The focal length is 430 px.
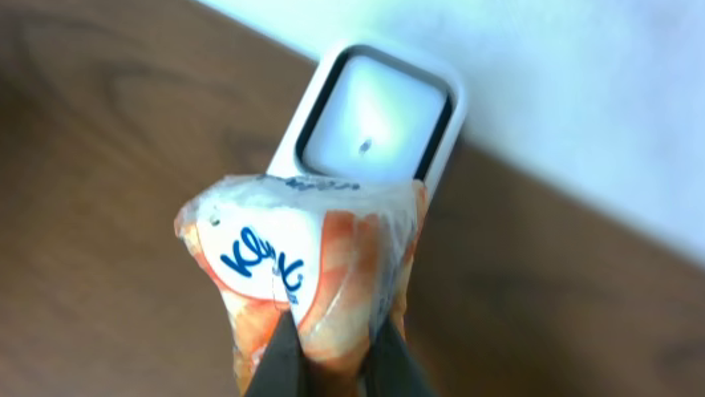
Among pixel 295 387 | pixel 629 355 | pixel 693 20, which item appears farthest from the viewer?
pixel 629 355

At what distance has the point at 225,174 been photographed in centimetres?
29.5

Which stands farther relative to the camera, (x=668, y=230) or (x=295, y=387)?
(x=668, y=230)

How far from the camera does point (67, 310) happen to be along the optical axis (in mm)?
236

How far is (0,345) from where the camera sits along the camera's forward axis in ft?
0.726

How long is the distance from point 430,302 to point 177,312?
0.531 feet

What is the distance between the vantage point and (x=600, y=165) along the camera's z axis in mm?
309

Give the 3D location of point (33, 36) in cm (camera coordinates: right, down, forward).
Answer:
(-24.0, -12.2, 30.4)

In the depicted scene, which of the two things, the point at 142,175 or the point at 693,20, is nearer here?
the point at 693,20

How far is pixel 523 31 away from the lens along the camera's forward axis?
25.3 cm

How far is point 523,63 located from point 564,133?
0.204ft

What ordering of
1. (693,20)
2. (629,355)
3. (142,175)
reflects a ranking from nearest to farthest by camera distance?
(693,20), (142,175), (629,355)

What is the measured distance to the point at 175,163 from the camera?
29.0cm

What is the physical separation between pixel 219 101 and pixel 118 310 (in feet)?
0.531

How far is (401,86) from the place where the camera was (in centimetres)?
25.0

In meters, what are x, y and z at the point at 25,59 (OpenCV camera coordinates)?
(-0.239, -0.102, 0.295)

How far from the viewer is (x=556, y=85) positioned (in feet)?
0.896

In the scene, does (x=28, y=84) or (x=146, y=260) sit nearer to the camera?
(x=146, y=260)

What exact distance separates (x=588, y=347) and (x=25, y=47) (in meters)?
0.457

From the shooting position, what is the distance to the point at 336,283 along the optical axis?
74 millimetres

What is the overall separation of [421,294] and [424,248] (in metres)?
0.032

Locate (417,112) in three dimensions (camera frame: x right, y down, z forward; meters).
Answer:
(0.037, -0.049, 0.248)
